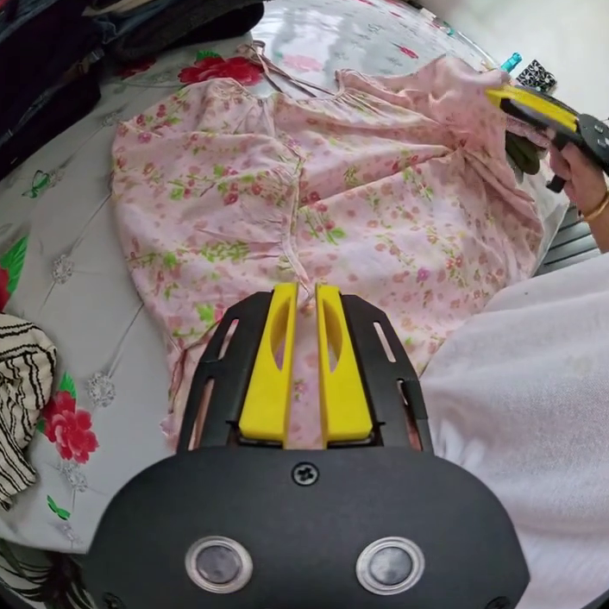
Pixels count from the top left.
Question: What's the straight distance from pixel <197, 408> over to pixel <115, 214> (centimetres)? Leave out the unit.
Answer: 29.1

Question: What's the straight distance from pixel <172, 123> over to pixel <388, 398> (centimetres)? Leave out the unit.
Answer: 41.3

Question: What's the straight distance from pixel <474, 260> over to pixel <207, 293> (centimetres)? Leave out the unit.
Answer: 37.9

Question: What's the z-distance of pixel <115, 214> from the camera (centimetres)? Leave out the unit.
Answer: 22.9

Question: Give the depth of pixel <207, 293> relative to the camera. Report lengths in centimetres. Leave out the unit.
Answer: 23.7

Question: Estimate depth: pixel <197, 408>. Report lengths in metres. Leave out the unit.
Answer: 0.068

